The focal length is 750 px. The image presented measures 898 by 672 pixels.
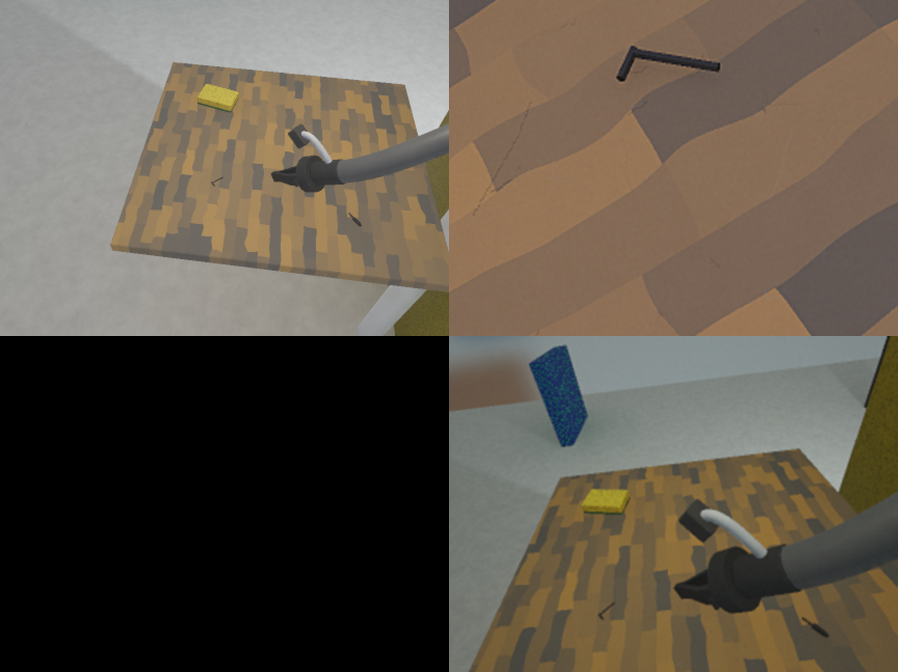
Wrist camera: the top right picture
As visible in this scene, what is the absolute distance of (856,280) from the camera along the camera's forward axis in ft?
0.729

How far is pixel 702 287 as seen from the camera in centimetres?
23.3

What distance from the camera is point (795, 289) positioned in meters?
0.226

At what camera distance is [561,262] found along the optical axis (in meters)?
0.248
